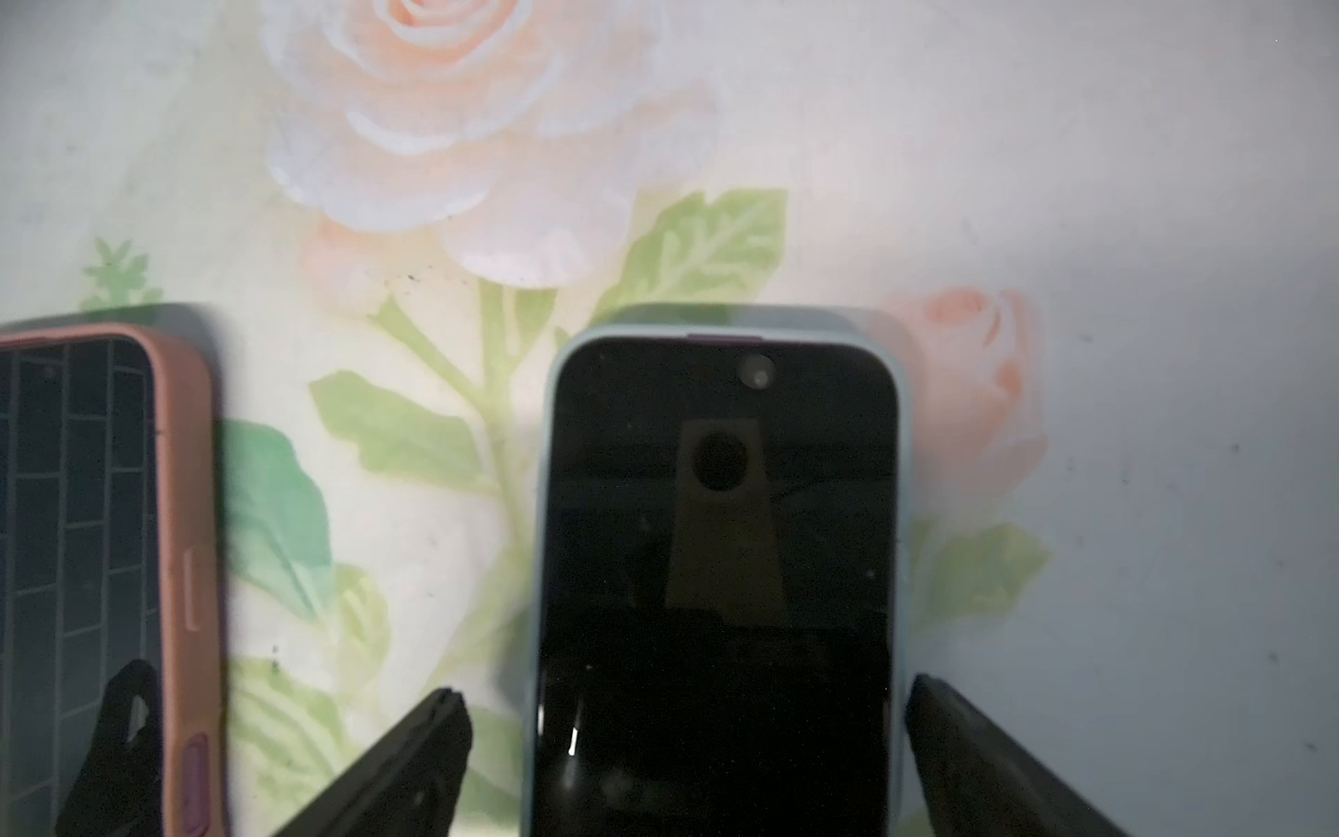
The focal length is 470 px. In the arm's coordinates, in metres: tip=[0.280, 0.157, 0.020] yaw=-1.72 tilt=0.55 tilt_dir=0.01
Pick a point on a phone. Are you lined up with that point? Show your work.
Phone: pixel (718, 695)
Spot straight below the gripper: (678, 702)
Gap right in the picture ~ 0.009 m
Gap up in the picture ~ 0.001 m
Picture right, in the arm's axes = (cos(yaw), sin(yaw)) = (cos(-1.72), sin(-1.72)) = (-0.149, -0.989)
Picture up, in the arm's axes = (-sin(yaw), cos(yaw)) = (0.989, -0.149)
Move = gap right * picture right + gap up * picture up = 0.009 * (-0.149, -0.989) + 0.001 * (0.989, -0.149) = (0.000, -0.009) m
Target = tip + move = (0.280, 0.157) + (0.000, -0.009) = (0.280, 0.148) m
Length of the move = sqrt(0.000**2 + (-0.009)**2) = 0.009 m
Lined up (within 0.02 m)? 0.009 < 0.02, so yes
